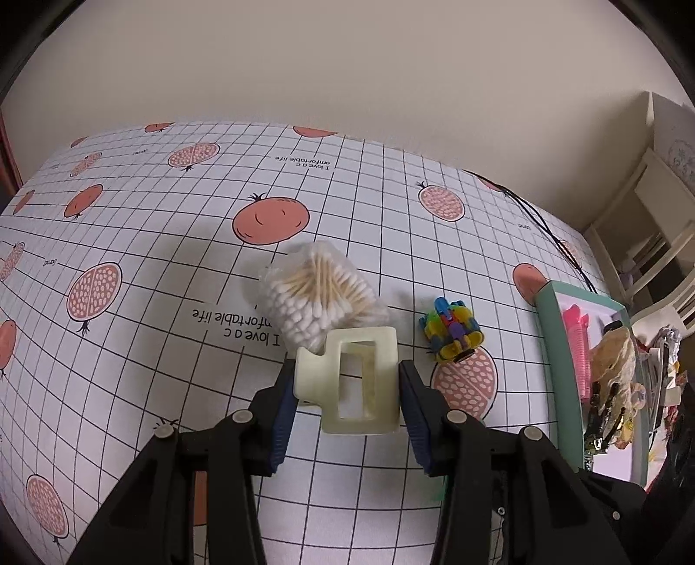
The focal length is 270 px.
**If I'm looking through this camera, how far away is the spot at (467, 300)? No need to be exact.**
Close to 22cm.

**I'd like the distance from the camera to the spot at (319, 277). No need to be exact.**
The spot at (319, 277) sits about 14cm away.

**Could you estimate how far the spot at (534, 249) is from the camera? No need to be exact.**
Approximately 29cm.

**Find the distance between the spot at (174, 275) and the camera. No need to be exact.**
It's about 18cm away.

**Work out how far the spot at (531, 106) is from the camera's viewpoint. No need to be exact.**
It's 28cm away.

